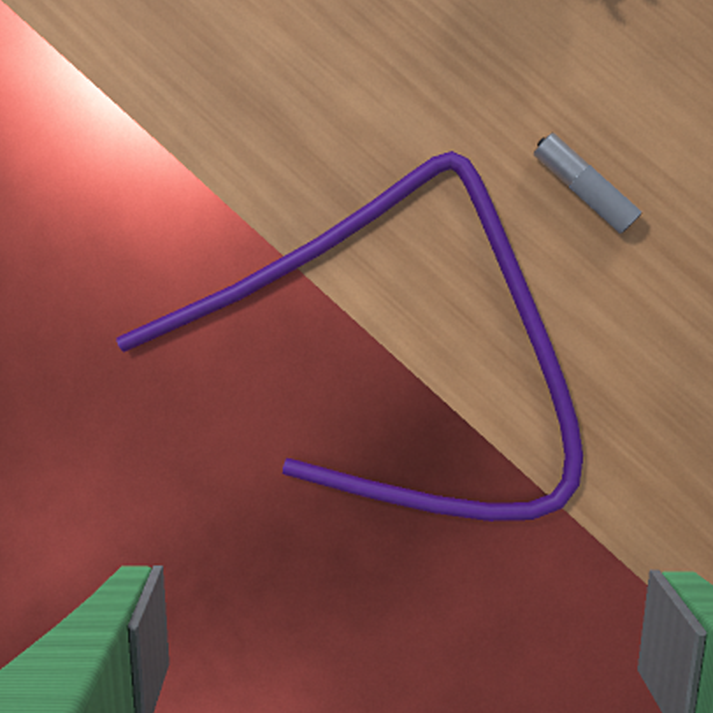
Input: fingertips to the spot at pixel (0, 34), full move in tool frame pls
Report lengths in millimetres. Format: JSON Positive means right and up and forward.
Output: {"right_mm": -152, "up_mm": 113, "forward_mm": 255}
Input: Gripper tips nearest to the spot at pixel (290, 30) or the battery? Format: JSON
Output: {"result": "battery"}
